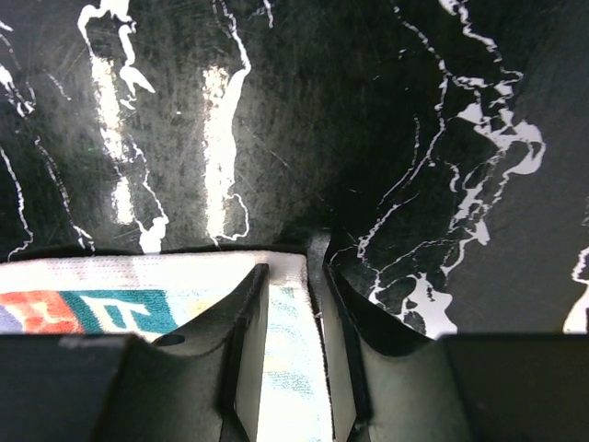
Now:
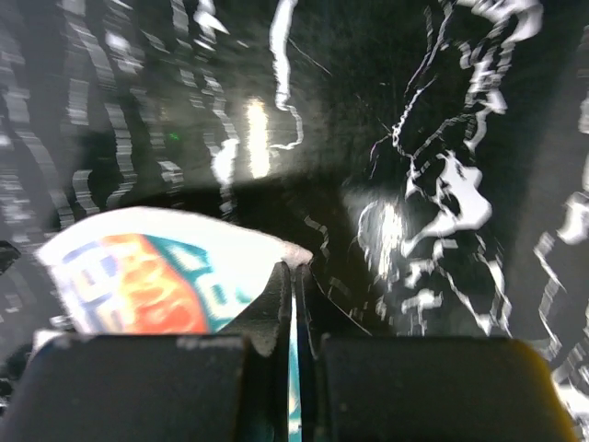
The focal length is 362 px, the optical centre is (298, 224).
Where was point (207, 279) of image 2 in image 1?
hidden
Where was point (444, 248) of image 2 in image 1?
hidden
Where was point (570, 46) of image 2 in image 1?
[575, 192]
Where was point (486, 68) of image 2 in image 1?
[475, 196]
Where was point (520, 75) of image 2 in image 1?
[515, 211]
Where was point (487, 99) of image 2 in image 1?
[470, 228]
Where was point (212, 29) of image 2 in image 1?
[134, 85]
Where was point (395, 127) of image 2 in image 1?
[362, 239]
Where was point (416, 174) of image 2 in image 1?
[381, 289]
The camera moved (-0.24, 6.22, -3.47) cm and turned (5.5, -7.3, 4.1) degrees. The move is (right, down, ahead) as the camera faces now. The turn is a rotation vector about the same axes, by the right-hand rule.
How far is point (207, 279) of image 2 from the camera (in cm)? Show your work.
In image 1: hidden, so can't triangulate
Estimated depth ~ 23.0 cm
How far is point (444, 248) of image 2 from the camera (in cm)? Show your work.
In image 1: hidden, so can't triangulate
Estimated depth ~ 18.8 cm
